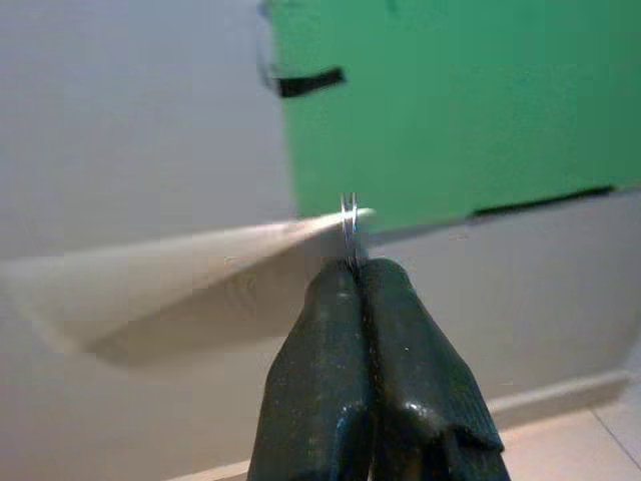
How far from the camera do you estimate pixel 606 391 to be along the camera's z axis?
84.0 centimetres

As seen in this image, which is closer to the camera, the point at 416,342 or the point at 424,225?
the point at 416,342

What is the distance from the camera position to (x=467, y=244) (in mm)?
495

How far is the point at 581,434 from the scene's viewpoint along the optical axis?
0.796 meters

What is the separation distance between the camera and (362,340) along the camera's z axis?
0.228ft

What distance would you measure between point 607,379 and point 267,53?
93.4 cm

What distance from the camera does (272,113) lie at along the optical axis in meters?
0.344

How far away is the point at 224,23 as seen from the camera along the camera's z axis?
0.980 ft

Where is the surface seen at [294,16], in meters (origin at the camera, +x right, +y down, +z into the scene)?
(-0.022, -0.167, 0.305)

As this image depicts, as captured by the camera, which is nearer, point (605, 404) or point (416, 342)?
point (416, 342)

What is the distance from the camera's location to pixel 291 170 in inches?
14.73

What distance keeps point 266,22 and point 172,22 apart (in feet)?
0.221

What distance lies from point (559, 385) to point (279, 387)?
37.46 inches

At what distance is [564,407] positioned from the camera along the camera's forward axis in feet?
2.700

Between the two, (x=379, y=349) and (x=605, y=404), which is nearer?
(x=379, y=349)

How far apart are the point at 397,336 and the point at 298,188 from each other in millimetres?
327

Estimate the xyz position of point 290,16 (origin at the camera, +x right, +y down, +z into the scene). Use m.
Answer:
(-0.025, -0.167, 0.304)

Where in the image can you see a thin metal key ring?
(350, 225)
